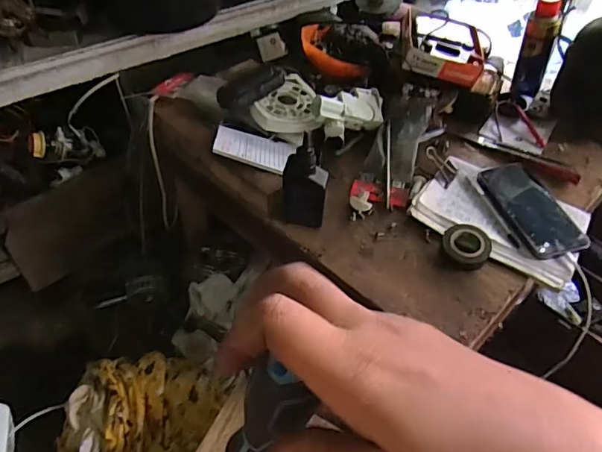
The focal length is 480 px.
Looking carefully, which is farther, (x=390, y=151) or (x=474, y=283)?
(x=390, y=151)

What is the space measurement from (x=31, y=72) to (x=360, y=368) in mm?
768

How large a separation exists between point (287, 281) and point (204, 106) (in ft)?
2.07

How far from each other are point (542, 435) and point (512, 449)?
1.2 centimetres

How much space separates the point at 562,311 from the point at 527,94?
387 millimetres

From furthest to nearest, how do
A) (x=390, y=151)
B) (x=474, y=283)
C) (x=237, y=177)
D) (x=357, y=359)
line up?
1. (x=390, y=151)
2. (x=237, y=177)
3. (x=474, y=283)
4. (x=357, y=359)

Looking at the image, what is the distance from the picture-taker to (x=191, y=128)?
0.74m

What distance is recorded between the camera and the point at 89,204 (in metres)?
0.84

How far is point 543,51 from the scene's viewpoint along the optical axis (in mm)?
836

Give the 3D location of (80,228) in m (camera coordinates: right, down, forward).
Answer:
(-0.390, 0.005, 0.854)

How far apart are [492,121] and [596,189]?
197 millimetres

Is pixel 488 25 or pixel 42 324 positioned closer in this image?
pixel 42 324

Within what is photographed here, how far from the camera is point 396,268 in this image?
2.004ft

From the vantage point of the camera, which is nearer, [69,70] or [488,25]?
[69,70]

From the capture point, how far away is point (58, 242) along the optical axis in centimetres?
83.5

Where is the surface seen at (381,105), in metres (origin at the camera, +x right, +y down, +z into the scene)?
(0.131, -0.197, 0.793)

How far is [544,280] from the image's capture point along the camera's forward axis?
599mm

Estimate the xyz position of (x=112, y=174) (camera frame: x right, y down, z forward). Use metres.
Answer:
(-0.326, -0.088, 0.838)

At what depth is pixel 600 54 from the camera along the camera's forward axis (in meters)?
0.73

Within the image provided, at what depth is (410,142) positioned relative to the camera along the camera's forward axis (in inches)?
29.15

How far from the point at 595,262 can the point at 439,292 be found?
0.51 meters

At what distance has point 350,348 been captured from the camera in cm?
18.1

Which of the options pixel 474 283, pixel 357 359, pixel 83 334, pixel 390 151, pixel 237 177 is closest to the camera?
pixel 357 359
